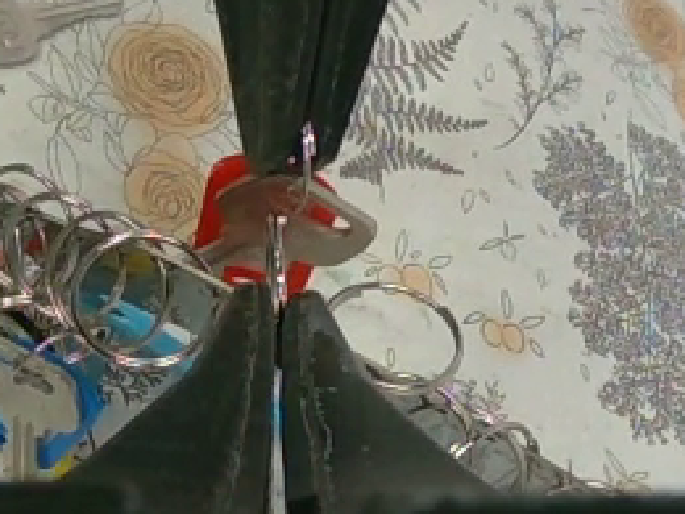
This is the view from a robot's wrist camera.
which one closer to camera, the spot at (19, 172) or the red-headed key @ (330, 225)? Answer: The red-headed key @ (330, 225).
How distant is the spot at (615, 401) from the red-headed key @ (330, 225)? Answer: 21.1 cm.
Report the depth value at the spot at (22, 35). Answer: 28.4 cm.
Quick check: how far is the spot at (617, 51) from the spot at (675, 449)? Answer: 16.4 cm.
What's the camera's distance to the spot at (615, 401)? Answer: 34.0 cm.
How far into the scene is the spot at (538, 423), counting from the camera? Answer: 32.0 cm.
